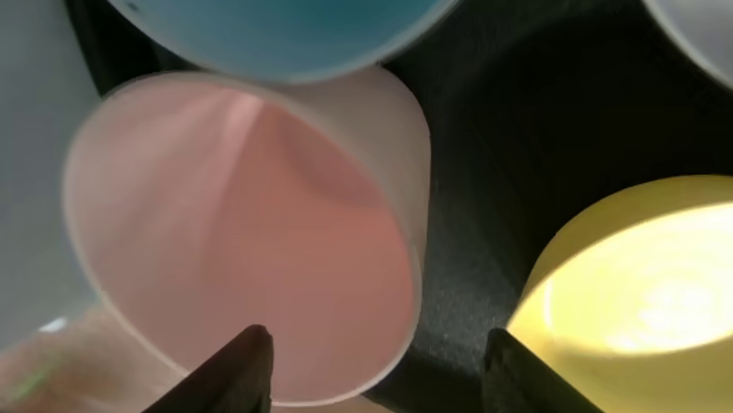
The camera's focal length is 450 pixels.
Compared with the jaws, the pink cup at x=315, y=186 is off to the left.
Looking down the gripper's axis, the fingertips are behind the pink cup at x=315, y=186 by 2.9 inches.
